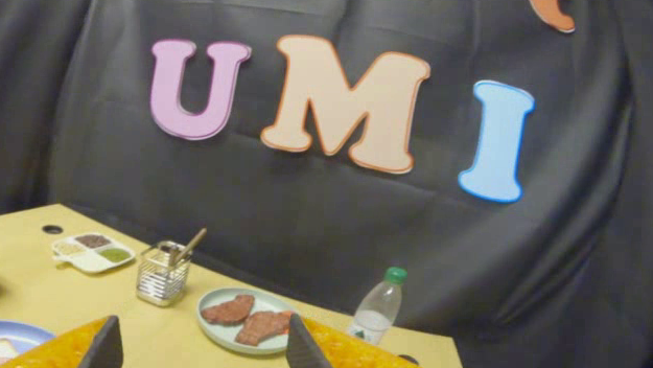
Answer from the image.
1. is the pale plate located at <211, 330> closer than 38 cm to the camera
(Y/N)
N
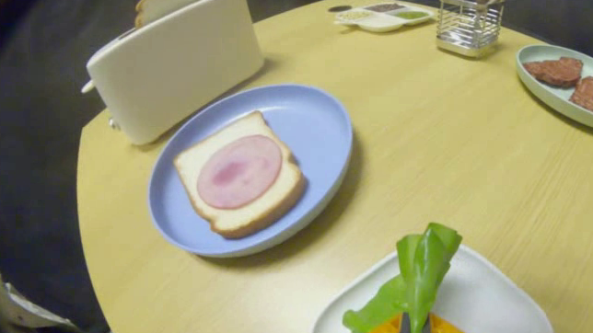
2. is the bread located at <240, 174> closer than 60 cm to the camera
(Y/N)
Y
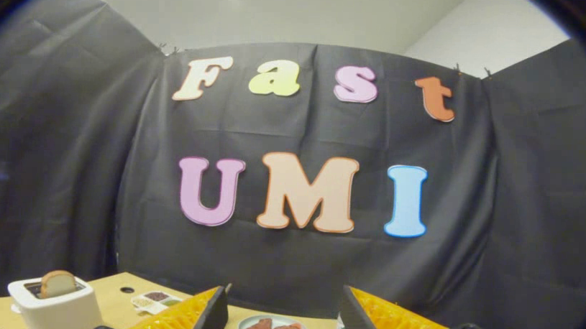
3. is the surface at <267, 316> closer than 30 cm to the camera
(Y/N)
N
